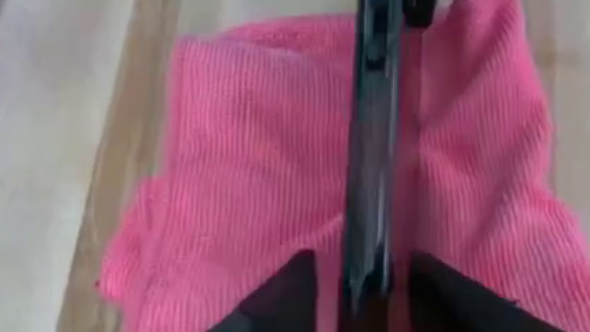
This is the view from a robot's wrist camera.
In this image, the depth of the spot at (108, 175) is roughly nineteen centimetres.
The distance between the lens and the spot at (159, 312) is fourteen centimetres.
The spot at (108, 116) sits twenty centimetres from the camera.
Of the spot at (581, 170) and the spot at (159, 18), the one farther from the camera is the spot at (159, 18).
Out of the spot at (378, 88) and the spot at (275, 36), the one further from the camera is the spot at (275, 36).
